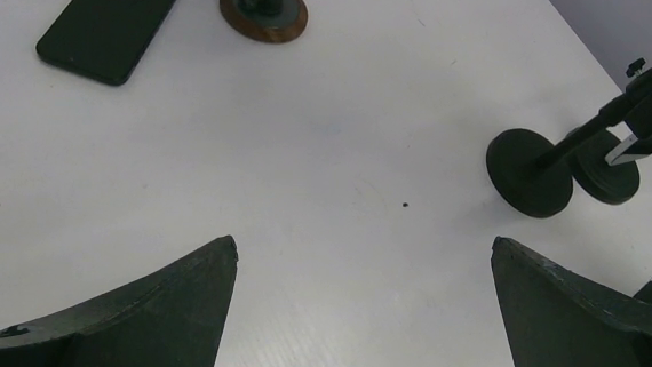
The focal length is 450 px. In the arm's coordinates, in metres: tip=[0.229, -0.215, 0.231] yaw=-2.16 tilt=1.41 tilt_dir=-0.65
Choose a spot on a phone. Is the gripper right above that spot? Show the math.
Phone: at (97, 40)
Spot straight below the gripper: (259, 357)
Error right in the image ~ -0.174 m
Error up in the image ~ 0.251 m
Image right, in the arm's axes = (cos(yaw), sin(yaw)) = (cos(-2.16), sin(-2.16)) = (-0.556, -0.831)
Image up, in the arm's axes = (-sin(yaw), cos(yaw)) = (0.831, -0.556)
Move = error right * image right + error up * image up = -0.174 * (-0.556, -0.831) + 0.251 * (0.831, -0.556) = (0.305, 0.005) m
Goal = tip + move = (0.229, -0.215) + (0.305, 0.005) = (0.534, -0.210) m
Length of the move = sqrt(0.305**2 + 0.005**2) = 0.305 m
Lined up (within 0.02 m)? 0.305 >= 0.02, so no
